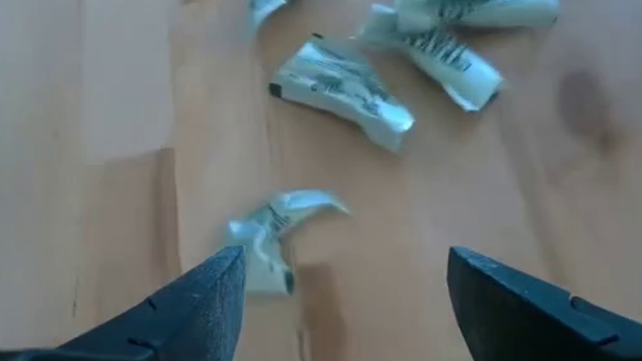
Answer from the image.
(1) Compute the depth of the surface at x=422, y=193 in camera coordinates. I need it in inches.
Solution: 5.8 in
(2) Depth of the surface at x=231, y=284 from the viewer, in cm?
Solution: 9.1 cm
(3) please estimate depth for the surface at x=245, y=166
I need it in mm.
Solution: 162 mm
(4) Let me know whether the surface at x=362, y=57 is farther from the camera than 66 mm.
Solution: yes
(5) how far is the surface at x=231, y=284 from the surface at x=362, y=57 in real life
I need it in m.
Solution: 0.102 m
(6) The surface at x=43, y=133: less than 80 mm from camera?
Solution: no
